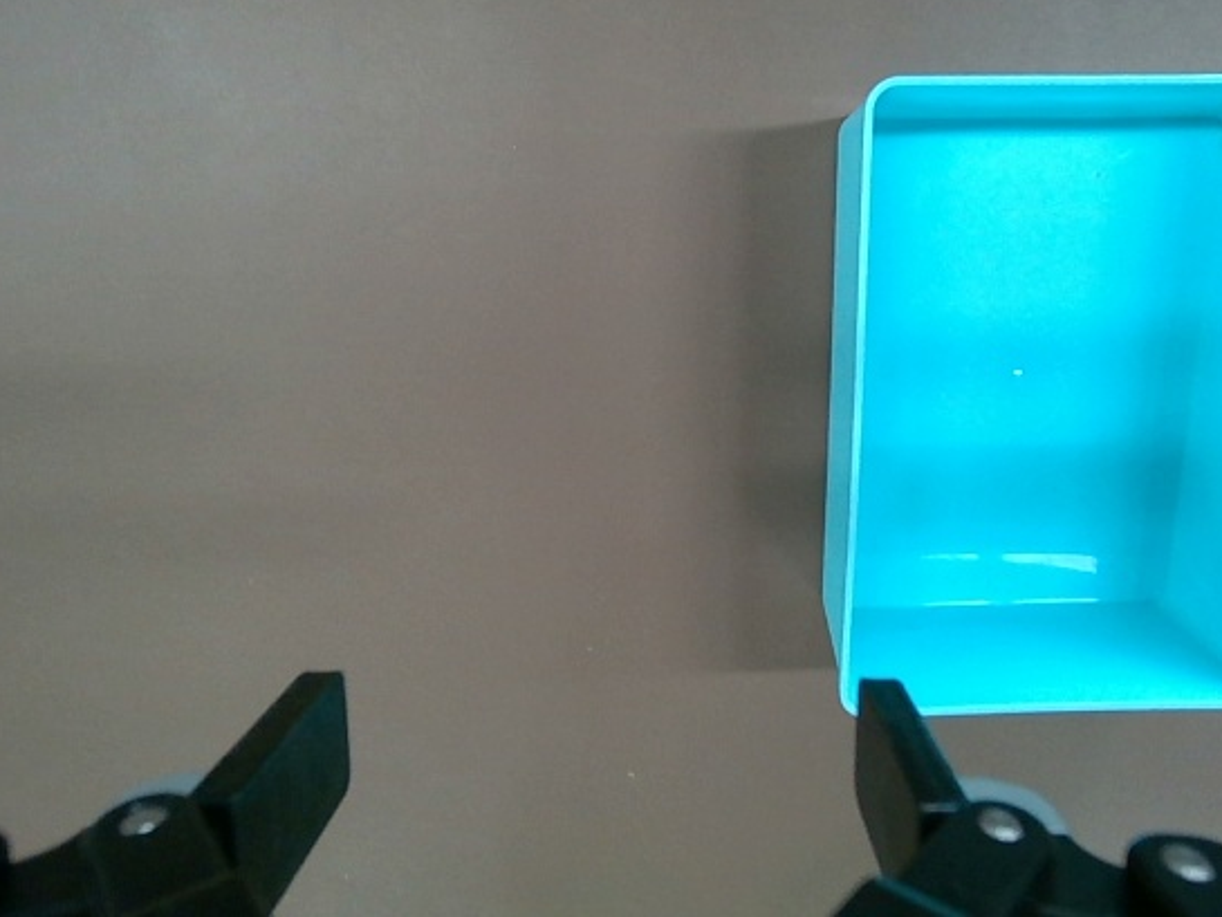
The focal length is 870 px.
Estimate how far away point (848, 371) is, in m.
0.436
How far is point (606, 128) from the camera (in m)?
0.483
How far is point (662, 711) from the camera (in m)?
0.567
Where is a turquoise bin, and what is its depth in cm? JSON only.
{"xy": [1102, 272], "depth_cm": 50.3}
